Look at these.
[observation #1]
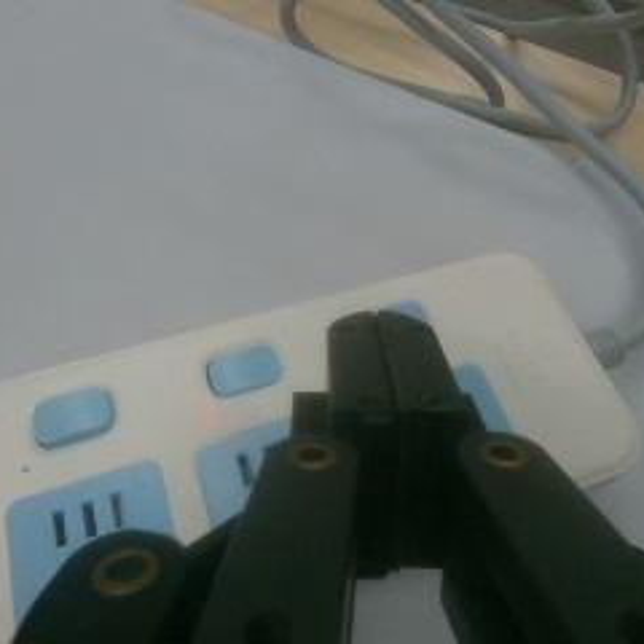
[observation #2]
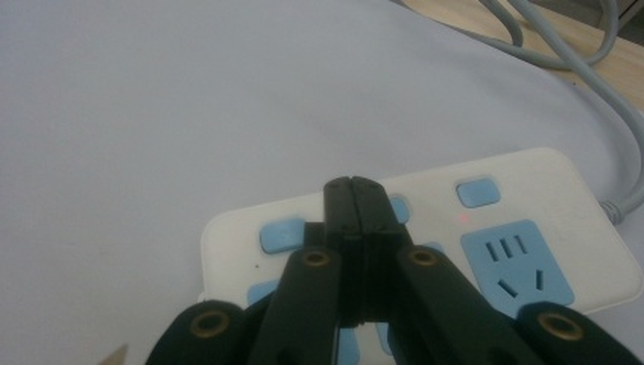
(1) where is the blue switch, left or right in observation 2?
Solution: right
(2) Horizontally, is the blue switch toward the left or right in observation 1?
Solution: left
